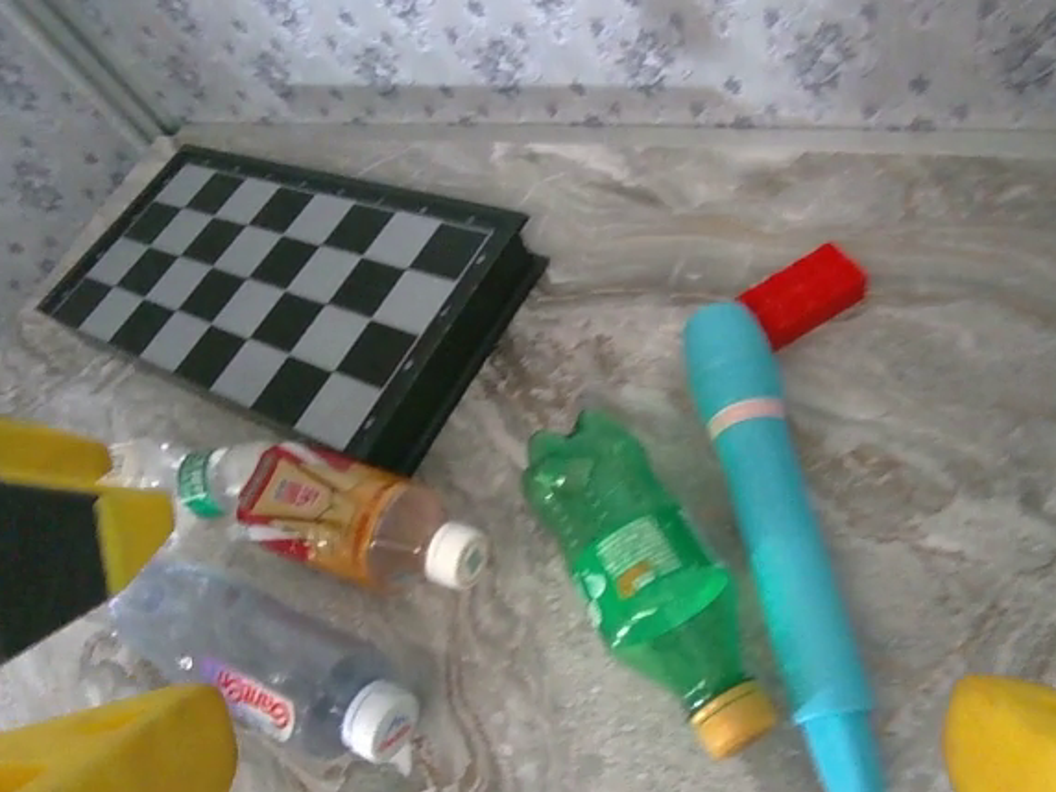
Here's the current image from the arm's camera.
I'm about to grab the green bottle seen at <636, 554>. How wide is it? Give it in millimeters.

56 mm

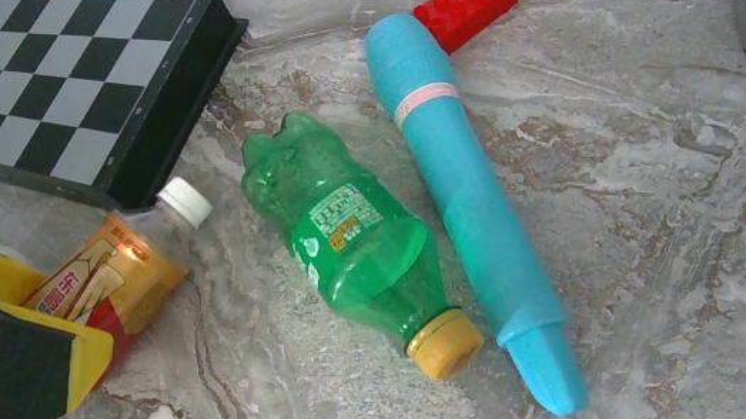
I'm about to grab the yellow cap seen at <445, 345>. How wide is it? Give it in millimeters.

29 mm

